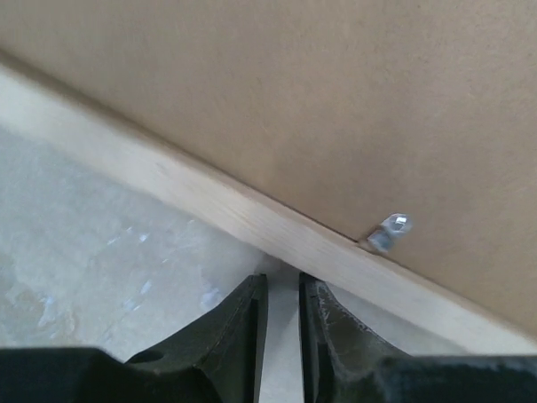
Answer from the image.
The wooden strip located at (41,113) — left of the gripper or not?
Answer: Yes
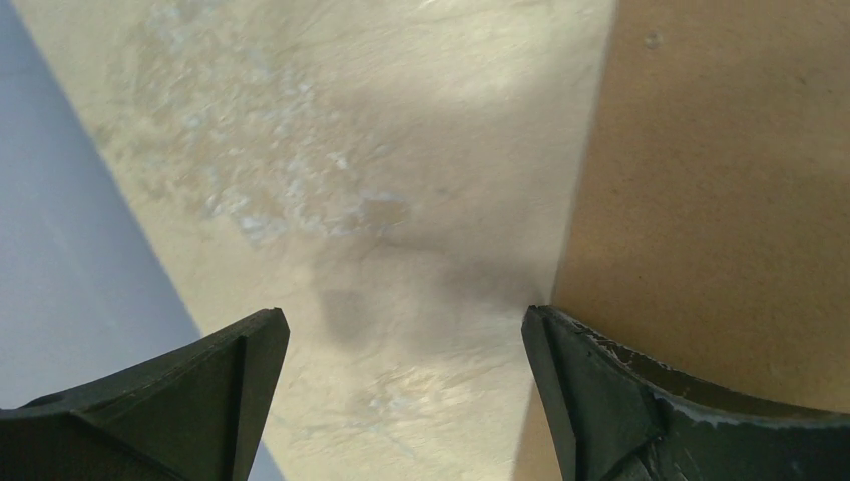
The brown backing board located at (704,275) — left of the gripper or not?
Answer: No
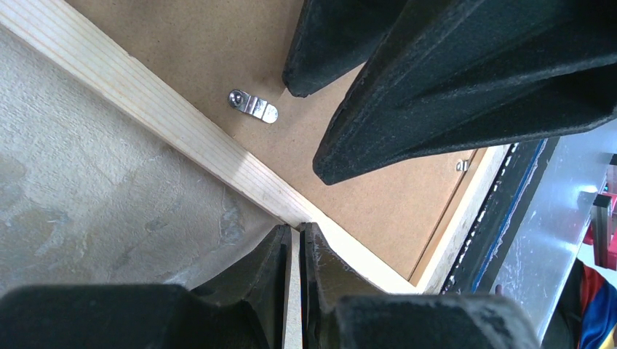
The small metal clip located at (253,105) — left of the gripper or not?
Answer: Yes
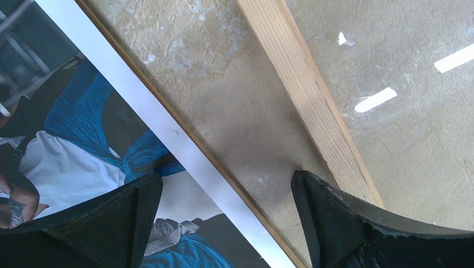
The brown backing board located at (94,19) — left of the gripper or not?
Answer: Yes
